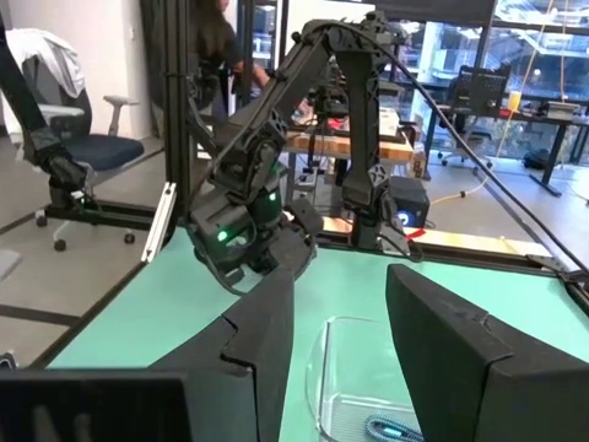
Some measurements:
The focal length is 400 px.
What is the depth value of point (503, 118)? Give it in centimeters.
336.5 cm.
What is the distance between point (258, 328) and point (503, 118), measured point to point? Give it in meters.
3.902 m.
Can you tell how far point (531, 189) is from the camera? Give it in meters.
3.566 m.
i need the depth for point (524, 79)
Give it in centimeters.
350.2 cm.
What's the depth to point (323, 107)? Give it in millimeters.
1605 mm.
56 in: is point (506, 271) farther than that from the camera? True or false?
False.
